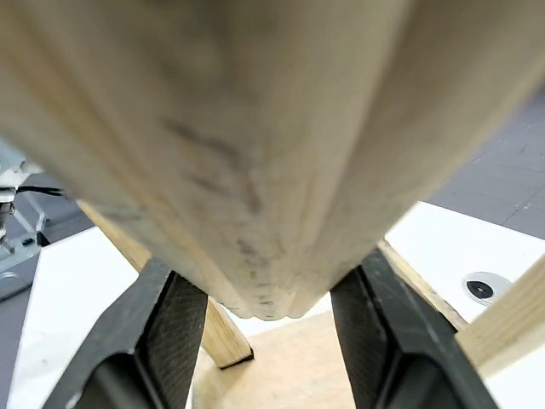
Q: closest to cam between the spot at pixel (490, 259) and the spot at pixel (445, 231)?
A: spot at pixel (490, 259)
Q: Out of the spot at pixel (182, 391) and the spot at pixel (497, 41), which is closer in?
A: spot at pixel (497, 41)
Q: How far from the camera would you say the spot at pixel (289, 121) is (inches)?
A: 1.2
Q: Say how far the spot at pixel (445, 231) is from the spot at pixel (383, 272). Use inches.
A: 17.3
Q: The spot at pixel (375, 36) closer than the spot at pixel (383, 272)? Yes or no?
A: yes
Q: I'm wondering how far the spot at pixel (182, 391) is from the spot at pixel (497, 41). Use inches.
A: 3.5
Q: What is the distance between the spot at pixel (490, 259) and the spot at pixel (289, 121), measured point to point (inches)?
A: 17.6
